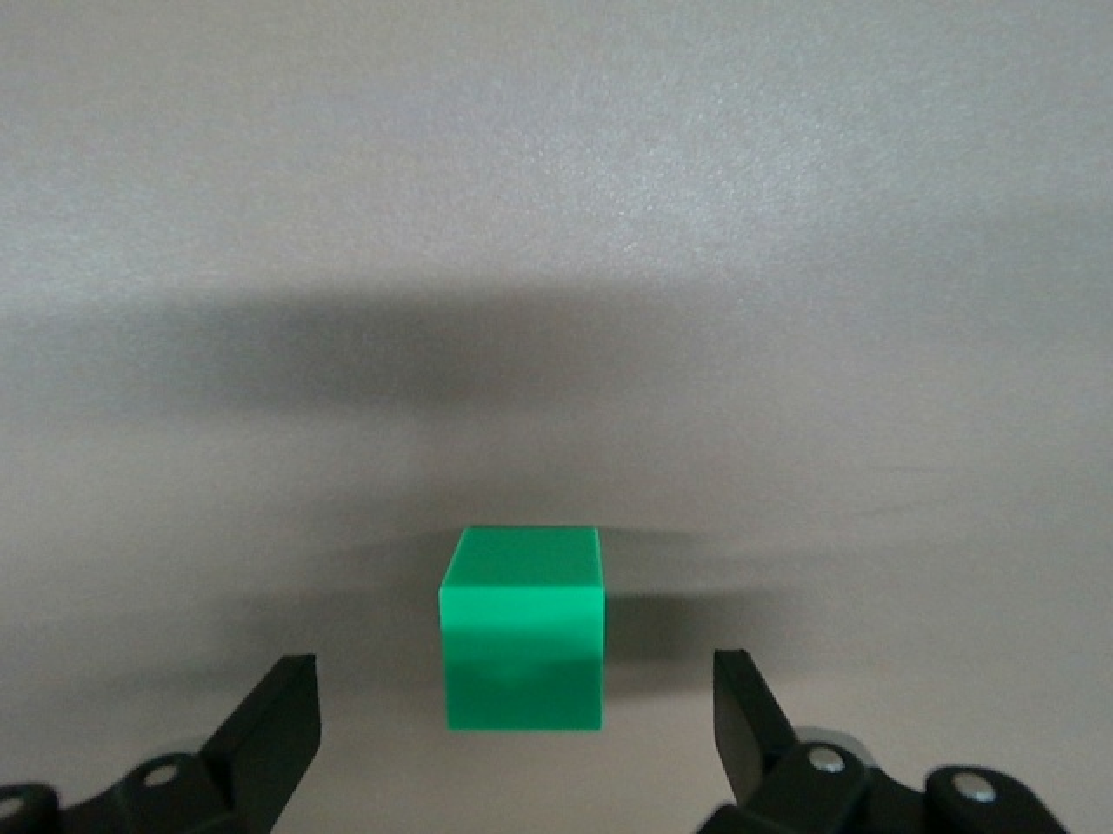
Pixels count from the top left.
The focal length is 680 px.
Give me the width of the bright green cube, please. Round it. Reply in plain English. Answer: The span of the bright green cube from edge to edge is 4 cm.
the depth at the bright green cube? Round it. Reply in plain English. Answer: In this image, the depth of the bright green cube is roughly 14 cm.
